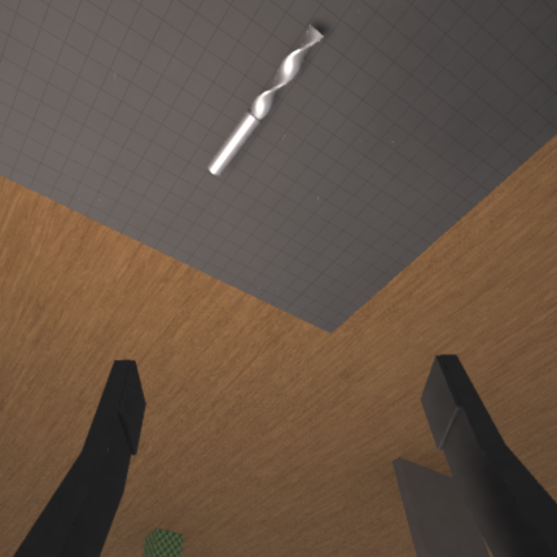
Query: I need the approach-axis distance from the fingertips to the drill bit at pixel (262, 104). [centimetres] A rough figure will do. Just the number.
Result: 22
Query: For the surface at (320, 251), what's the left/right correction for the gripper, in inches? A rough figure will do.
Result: 2 to the right
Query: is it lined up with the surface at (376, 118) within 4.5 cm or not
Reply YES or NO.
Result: NO
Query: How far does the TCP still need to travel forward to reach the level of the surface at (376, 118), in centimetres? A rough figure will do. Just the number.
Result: 23
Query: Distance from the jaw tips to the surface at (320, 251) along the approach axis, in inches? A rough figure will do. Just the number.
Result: 9
